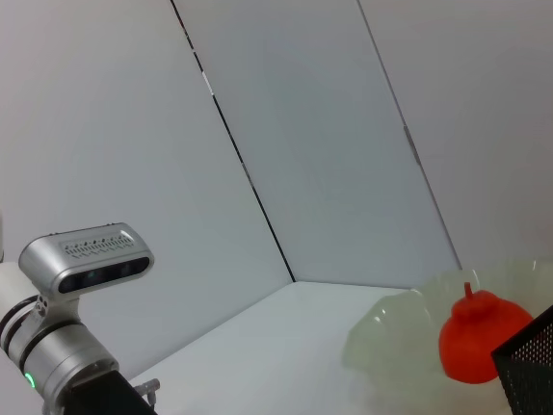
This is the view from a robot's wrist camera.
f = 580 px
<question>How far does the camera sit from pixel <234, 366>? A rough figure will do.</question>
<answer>77 centimetres or so.</answer>
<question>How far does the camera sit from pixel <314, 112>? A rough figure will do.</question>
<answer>79 centimetres or so.</answer>
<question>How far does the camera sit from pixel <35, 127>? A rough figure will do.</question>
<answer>86 centimetres or so.</answer>
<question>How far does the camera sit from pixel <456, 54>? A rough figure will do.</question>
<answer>57 centimetres or so.</answer>
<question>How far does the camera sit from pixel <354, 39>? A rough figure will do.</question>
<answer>67 centimetres or so.</answer>
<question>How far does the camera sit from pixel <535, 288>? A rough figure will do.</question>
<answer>55 centimetres or so.</answer>
